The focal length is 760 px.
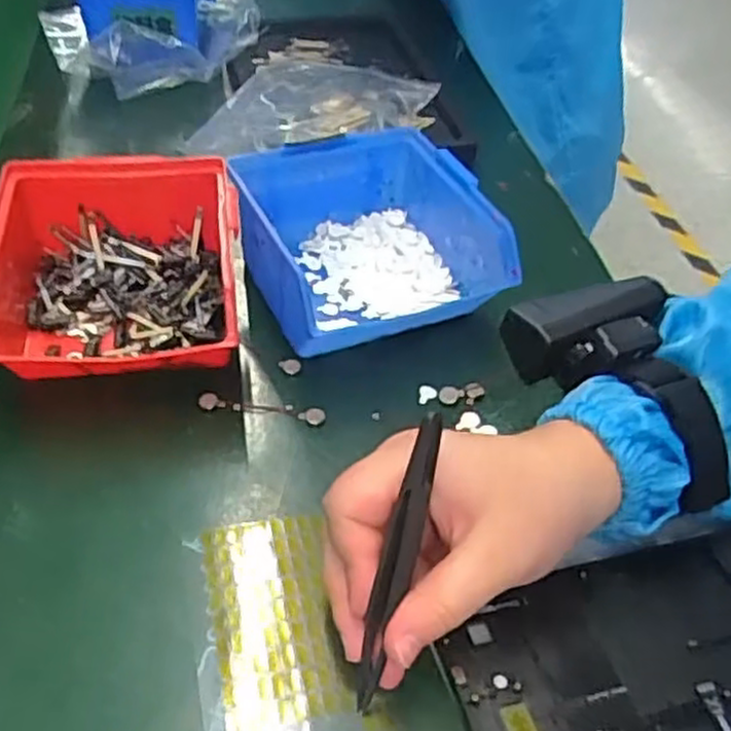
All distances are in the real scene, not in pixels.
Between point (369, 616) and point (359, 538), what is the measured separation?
3.0 cm

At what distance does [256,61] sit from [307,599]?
487 mm

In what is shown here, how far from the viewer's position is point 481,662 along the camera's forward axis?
290 millimetres

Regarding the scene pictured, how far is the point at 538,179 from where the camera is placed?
0.549 meters

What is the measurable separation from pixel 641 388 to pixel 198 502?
197 millimetres

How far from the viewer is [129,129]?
0.609 m

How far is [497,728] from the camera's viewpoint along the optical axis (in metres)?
0.274

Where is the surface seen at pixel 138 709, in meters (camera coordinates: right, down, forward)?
(-0.084, 0.127, 0.271)

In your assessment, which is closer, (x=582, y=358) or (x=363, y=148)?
(x=582, y=358)

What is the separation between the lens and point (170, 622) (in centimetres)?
29.8

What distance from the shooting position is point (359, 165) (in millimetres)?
459

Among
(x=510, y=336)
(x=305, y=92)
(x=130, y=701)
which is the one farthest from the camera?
(x=305, y=92)

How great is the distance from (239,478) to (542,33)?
60.8cm

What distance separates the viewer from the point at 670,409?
310 millimetres

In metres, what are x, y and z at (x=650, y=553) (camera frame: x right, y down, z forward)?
(0.121, 0.081, 0.329)

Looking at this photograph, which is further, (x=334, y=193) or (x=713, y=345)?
(x=334, y=193)

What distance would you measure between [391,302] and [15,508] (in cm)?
22.4

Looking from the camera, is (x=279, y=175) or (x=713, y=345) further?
(x=279, y=175)

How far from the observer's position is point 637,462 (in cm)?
29.5

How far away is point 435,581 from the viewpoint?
267mm

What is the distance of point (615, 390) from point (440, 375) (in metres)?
0.108

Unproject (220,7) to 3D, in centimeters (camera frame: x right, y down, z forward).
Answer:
(-13.9, -34.0, 73.6)

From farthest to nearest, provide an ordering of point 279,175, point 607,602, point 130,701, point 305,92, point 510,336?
1. point 305,92
2. point 279,175
3. point 510,336
4. point 607,602
5. point 130,701
